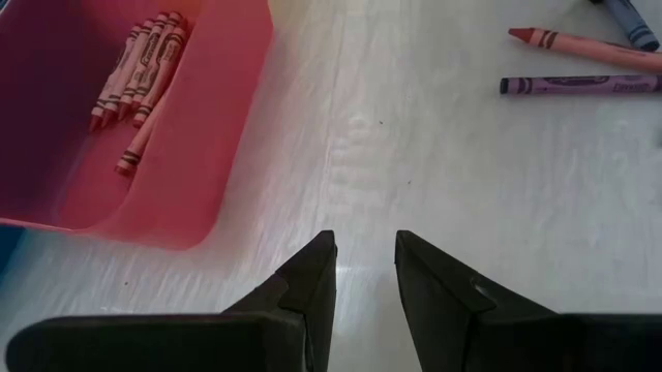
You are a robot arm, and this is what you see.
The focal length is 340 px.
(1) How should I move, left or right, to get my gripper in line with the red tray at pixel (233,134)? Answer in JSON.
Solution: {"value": "left"}
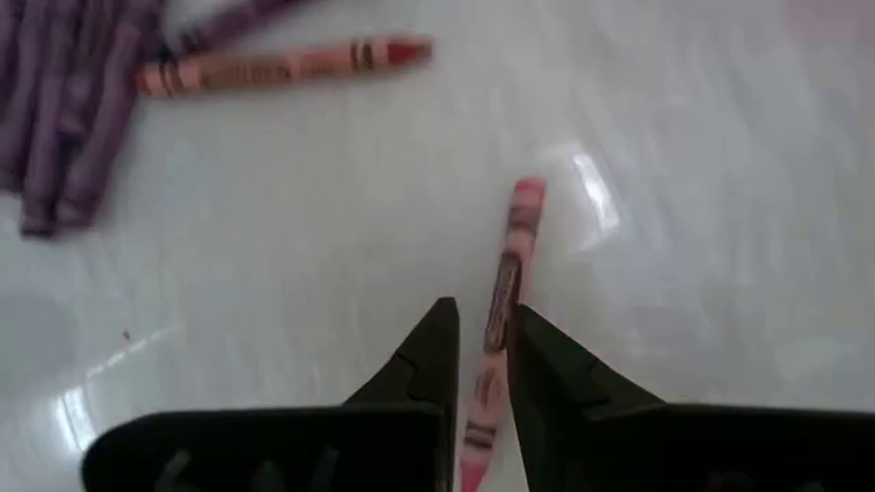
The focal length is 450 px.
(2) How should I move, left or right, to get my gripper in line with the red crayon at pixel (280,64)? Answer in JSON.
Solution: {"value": "left"}
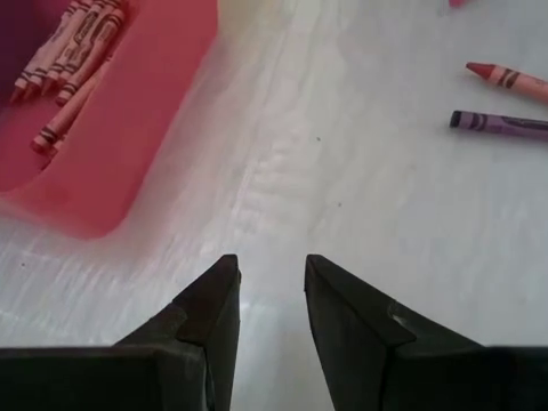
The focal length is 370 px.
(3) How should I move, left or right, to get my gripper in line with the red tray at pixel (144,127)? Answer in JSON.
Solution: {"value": "left"}
